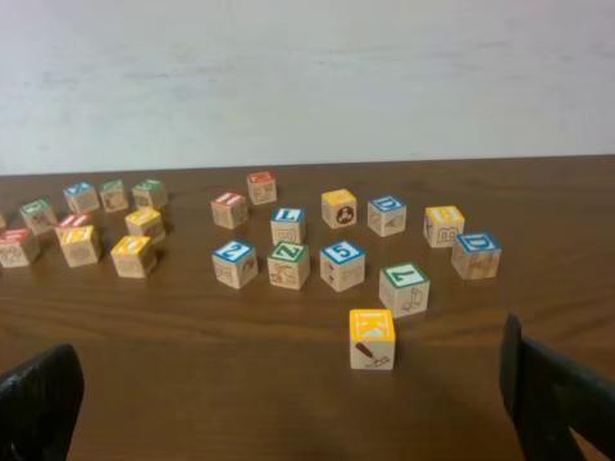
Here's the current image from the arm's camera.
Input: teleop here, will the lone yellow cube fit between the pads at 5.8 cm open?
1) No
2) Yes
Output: 2
